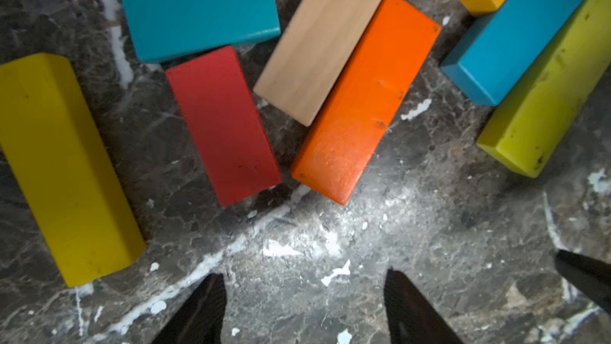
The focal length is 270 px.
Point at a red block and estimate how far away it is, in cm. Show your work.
Position in the image: (221, 124)
Edge pixels: (193, 139), (258, 113)
Size in the image = sqrt((258 - 193)**2 + (139 - 113)**2) = 70 px
Real size ~ 3.0 cm
Distance from the camera = focal length * real size / size in the image = 270 * 3.0 / 70 = 11.6 cm
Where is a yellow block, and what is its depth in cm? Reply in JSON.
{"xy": [55, 165], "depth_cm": 10.9}
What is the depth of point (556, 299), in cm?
16.1
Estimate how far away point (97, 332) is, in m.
0.134
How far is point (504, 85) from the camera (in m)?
0.129
